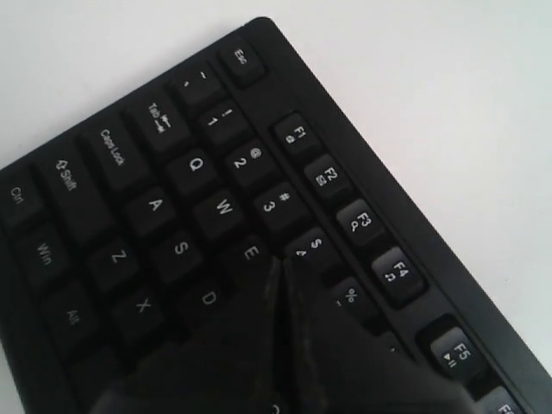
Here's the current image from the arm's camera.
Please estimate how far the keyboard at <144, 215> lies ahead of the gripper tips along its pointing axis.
That'd be 1.4 inches.
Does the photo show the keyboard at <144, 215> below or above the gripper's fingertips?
In the photo, the keyboard at <144, 215> is above the gripper's fingertips.
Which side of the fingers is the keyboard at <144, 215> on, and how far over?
It's 1.8 inches to the left.
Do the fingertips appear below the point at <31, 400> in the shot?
No.
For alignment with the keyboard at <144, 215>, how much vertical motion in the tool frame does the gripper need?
Should be 0.5 inches up.
